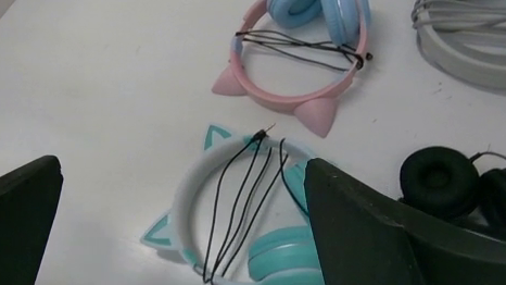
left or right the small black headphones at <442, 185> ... Right.
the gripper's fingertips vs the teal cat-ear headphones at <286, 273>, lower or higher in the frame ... Higher.
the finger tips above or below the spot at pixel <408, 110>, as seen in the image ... Below.
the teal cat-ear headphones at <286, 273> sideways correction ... Right by 8.3 cm.
